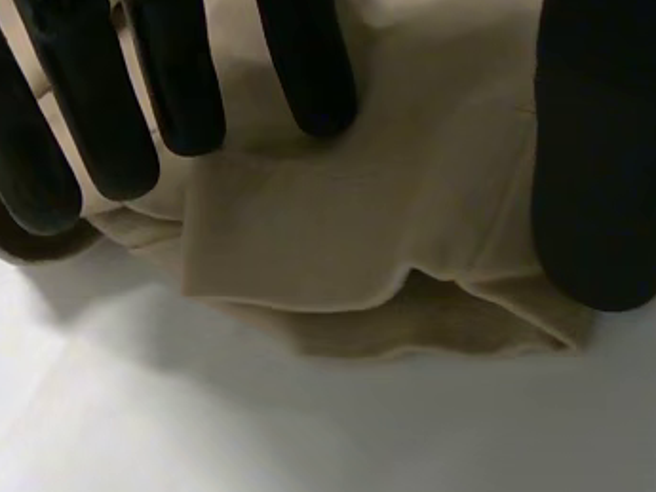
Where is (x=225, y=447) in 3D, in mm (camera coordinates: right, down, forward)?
(-20, 39, 141)

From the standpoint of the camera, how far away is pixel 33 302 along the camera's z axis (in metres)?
0.21

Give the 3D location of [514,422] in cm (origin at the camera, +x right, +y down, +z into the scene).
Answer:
(2.9, 2.8, 11.9)

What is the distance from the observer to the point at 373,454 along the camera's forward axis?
0.12 m

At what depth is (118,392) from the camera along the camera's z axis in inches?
6.60

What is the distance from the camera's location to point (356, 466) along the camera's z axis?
0.13 metres

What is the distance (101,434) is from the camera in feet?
0.53

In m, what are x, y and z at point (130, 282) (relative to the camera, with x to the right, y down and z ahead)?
(-0.052, 0.010, 0.194)

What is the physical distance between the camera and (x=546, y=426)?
0.385 ft

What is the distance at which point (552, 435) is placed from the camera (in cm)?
11.6

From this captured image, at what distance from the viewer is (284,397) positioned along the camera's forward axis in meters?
0.14

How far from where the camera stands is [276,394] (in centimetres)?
14.3

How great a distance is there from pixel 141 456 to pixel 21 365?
0.07 meters
